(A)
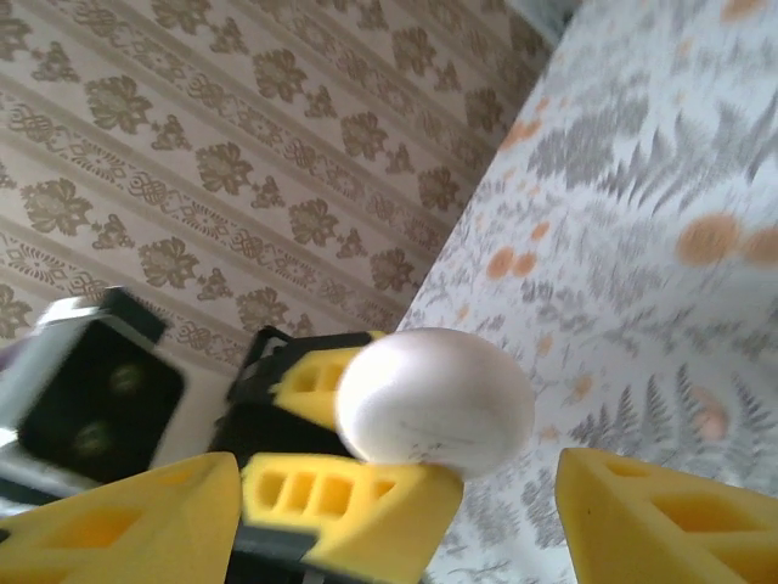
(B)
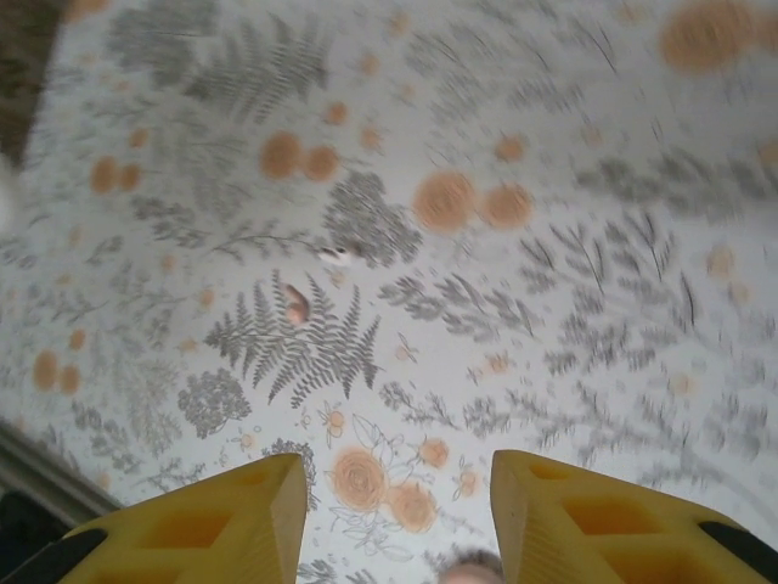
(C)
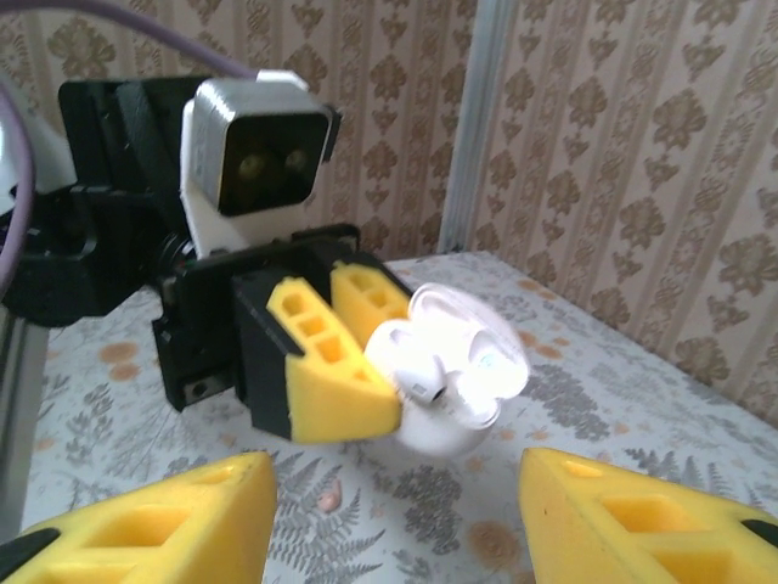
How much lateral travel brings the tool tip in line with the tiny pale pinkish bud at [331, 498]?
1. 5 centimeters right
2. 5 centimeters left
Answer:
2. 5 centimeters left
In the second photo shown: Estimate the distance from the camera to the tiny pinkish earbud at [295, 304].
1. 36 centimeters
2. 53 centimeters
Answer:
1. 36 centimeters
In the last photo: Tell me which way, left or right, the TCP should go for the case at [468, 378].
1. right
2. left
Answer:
1. right
